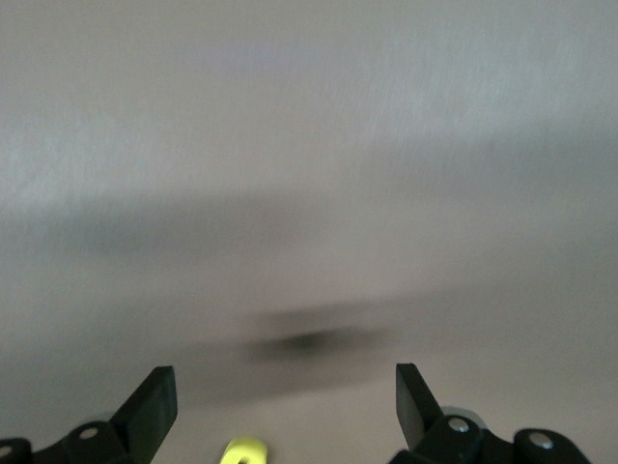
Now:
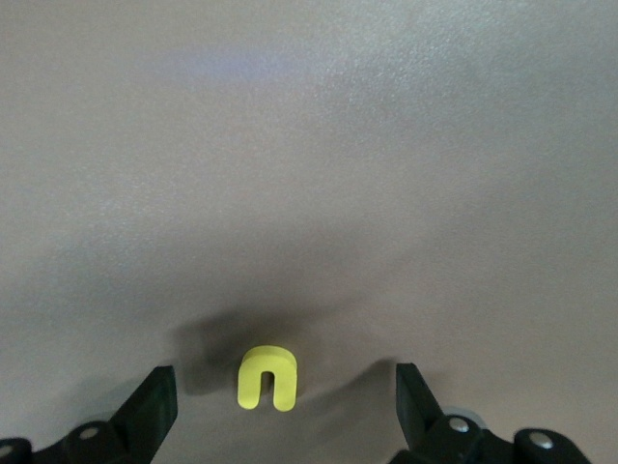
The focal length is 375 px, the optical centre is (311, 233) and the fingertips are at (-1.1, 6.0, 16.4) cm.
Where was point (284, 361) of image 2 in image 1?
[259, 451]
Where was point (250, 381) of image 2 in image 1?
[229, 461]
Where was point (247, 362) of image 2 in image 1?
[230, 450]
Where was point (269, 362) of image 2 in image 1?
[248, 451]
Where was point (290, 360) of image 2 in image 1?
[263, 451]
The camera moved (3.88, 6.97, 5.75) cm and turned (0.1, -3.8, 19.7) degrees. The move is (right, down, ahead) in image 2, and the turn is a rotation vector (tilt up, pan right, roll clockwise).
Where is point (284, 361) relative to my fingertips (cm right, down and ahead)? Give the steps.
In image 1: (259, 451)
Lens distortion: small
Corrected for the turn = (259, 451) rotated by (-0.1, 3.8, -19.7) degrees = (360, 452)
Disparity in y = 452 - 361 = 91 px
Pixels from centre = 452 - 233 = 219 px
Depth = (focal length * move down - pixels from centre * move ahead) / disparity = (375 * 6.97 - 219 * 5.75) / 91 = (2613.75 - 1259.25) / 91 = 1354.5 / 91 = 14.9 cm
Right of the camera = (x - centre x) * depth / focal length = (284 - 311) * 14.9 / 375 = -1.1 cm
Down from the camera = (y - centre y) * depth / focal length = (361 - 233) * 14.9 / 375 = 5.1 cm
Offset = (right, down, depth) - fingertips = (-1.1, 5.1, 14.9) - (-1.1, 6.0, 16.4) = (0.0, -0.9, -1.5) cm
Between the fingers? maybe
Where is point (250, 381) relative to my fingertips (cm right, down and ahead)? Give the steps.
In image 1: (229, 461)
Lens distortion: small
Corrected for the turn = (229, 461) rotated by (-0.1, 3.8, -19.7) degrees = (335, 471)
Disparity in y = 471 - 381 = 90 px
Pixels from centre = 471 - 233 = 238 px
Depth = (focal length * move down - pixels from centre * move ahead) / disparity = (375 * 6.97 - 238 * 5.75) / 90 = (2613.75 - 1368.5) / 90 = 1245.25 / 90 = 13.8 cm
Right of the camera = (x - centre x) * depth / focal length = (250 - 311) * 13.8 / 375 = -2.2 cm
Down from the camera = (y - centre y) * depth / focal length = (381 - 233) * 13.8 / 375 = 5.4 cm
Offset = (right, down, depth) - fingertips = (-2.2, 5.4, 13.8) - (-1.1, 6.0, 16.4) = (-1.1, -0.6, -2.6) cm
Between the fingers? yes
